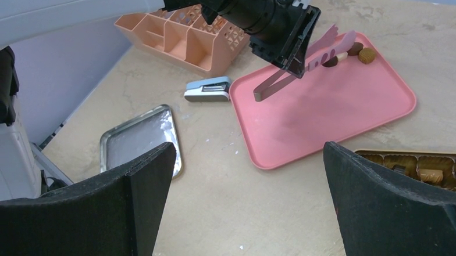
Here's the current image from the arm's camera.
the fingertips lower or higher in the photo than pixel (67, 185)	higher
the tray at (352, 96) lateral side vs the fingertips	right
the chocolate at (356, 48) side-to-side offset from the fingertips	21 centimetres right
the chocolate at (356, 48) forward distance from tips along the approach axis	34 centimetres
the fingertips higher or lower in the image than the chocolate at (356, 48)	lower
